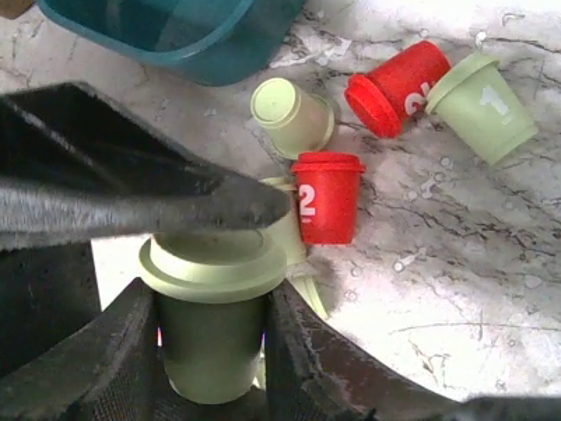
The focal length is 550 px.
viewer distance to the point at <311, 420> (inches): 2.8
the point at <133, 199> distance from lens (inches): 4.4
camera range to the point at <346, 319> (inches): 10.9
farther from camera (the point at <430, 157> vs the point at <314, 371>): point at <430, 157>
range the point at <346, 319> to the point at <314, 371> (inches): 7.7
